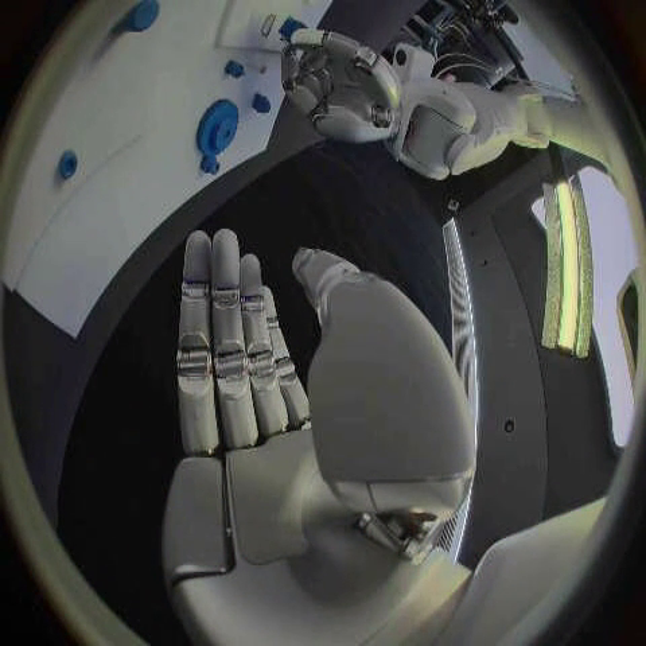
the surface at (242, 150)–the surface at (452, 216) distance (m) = 2.90
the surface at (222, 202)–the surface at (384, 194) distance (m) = 1.52
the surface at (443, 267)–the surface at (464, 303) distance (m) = 0.46
